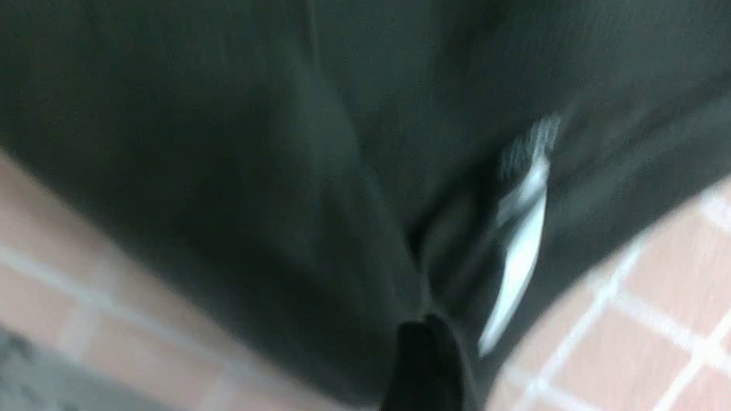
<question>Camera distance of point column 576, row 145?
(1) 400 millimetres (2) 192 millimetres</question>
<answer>2</answer>
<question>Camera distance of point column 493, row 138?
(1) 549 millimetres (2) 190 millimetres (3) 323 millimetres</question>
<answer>2</answer>
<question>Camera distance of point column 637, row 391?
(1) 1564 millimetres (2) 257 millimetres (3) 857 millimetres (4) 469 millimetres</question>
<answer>2</answer>
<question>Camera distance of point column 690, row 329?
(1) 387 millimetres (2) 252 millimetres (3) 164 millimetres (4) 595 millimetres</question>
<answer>2</answer>
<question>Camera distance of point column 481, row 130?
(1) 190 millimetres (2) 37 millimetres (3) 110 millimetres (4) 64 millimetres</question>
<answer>1</answer>
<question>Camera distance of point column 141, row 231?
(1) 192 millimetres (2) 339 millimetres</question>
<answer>1</answer>
